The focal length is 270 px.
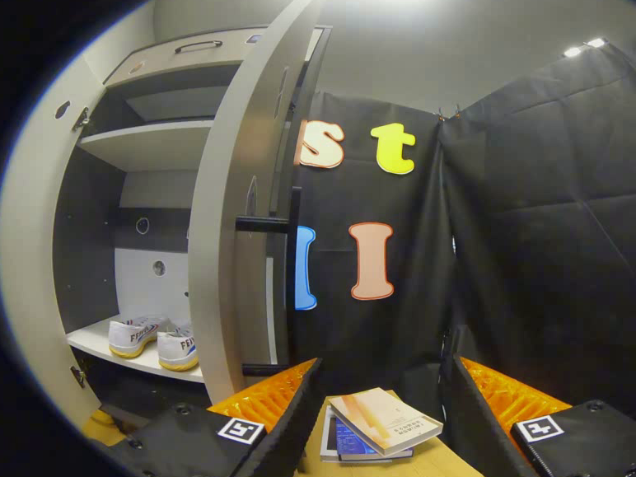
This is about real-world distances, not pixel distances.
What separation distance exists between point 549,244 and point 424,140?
85.3 cm

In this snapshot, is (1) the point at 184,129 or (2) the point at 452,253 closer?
(1) the point at 184,129

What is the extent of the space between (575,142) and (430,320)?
0.921 metres

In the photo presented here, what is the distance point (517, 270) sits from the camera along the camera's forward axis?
1.978 ft

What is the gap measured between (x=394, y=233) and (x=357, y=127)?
22.77 inches

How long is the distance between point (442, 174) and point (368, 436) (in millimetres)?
1176

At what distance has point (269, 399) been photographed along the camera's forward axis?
9.7 cm

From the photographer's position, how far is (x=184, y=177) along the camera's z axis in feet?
2.030

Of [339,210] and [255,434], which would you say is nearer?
[255,434]

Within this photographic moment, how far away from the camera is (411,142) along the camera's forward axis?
111.5 cm

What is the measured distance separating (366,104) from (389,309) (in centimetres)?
108.9

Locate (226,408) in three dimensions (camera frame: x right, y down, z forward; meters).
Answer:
(-0.045, 0.078, 0.085)

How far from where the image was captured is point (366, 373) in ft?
3.119

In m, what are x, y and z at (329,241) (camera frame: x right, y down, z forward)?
(0.042, 0.014, 1.009)

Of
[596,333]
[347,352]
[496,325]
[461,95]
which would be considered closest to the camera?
[596,333]

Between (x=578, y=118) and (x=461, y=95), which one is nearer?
(x=578, y=118)

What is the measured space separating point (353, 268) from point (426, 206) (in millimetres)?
450

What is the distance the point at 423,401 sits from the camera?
86.6 cm

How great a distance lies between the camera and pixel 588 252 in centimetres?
36.2

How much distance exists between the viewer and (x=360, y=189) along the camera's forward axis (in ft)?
3.468

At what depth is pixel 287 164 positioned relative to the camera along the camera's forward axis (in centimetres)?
37.4

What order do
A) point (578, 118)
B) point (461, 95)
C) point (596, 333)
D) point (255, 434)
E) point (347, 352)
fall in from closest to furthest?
point (255, 434)
point (596, 333)
point (578, 118)
point (347, 352)
point (461, 95)

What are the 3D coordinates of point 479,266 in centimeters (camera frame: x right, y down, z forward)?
(56.3, 11.0, 79.0)
